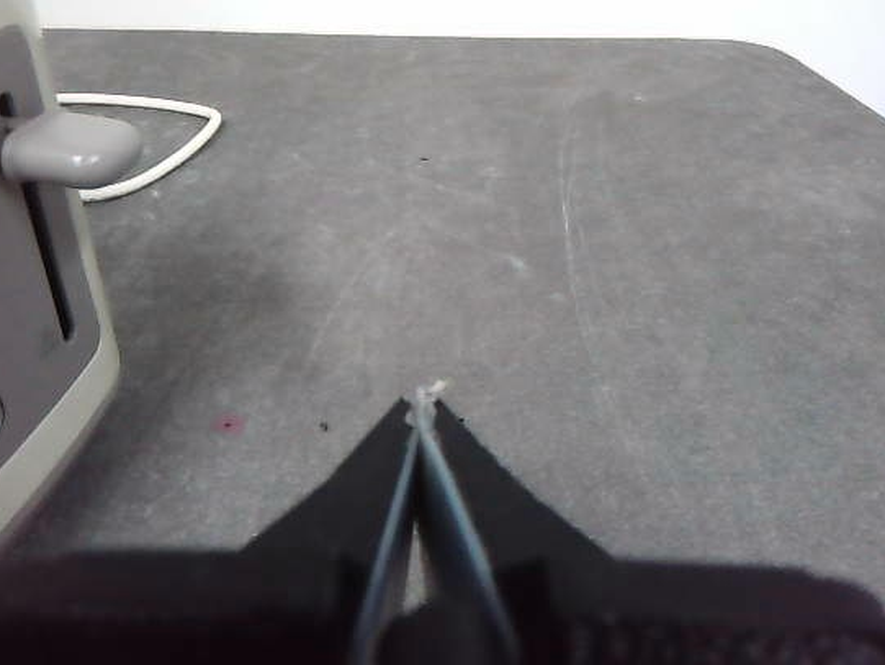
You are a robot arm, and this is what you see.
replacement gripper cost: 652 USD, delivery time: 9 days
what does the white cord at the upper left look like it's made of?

It looks like it has a plastic or rubber outer jacket.

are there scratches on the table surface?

Yes, there are light scratch marks on it.

Are my finger tips less than 8 cm off from the grey button lever at (74,148)? (Y/N)

N

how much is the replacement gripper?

The replacement gripper costs 652 USD.

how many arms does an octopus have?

Eight arms

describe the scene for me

A worn grey tabletop fills most of the view, with a white background behind it. At the left edge is part of a grey and off-white appliance with a protruding lever, and a white cord loops out behind it. Dark gripper fingers come in from the bottom and meet near the centre.

